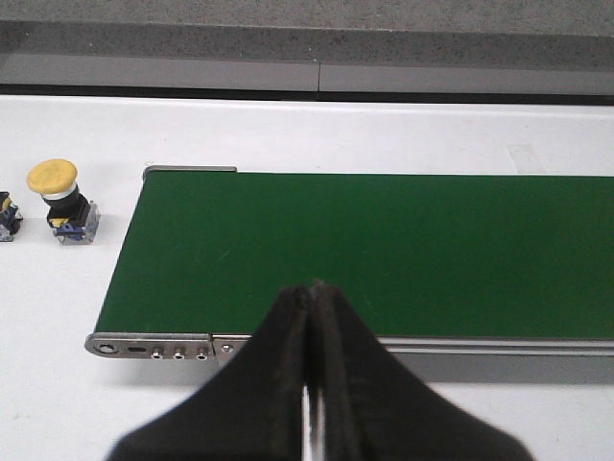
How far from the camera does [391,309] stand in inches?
12.50

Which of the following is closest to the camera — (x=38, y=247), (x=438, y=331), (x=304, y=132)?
(x=438, y=331)

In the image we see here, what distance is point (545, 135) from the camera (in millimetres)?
552

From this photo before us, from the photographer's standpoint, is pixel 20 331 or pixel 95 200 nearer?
pixel 20 331

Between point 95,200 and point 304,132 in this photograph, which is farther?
point 304,132

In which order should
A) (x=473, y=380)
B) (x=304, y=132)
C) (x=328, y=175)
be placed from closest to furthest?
(x=473, y=380) → (x=328, y=175) → (x=304, y=132)

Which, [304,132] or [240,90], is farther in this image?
[240,90]

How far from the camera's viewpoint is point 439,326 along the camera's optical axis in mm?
310

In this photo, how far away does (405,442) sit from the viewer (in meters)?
0.057

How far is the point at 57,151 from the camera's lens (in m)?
0.515

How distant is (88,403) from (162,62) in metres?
0.374

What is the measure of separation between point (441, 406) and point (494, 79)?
56.5 cm

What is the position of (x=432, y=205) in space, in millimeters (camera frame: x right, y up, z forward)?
(101, 3, 382)

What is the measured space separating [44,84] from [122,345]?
416 millimetres

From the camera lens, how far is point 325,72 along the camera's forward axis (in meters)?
0.559

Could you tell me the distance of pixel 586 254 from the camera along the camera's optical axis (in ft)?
1.151

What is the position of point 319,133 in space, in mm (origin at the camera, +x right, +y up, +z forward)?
(14, 87, 547)

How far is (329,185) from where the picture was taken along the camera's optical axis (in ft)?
1.296

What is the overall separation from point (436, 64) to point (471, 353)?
353 millimetres

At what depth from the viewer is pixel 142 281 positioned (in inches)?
13.01

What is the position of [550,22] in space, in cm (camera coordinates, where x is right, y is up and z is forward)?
(27.0, 20.8, 52.9)

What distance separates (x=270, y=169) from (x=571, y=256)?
0.959 feet

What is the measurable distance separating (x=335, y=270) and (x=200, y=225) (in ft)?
0.366
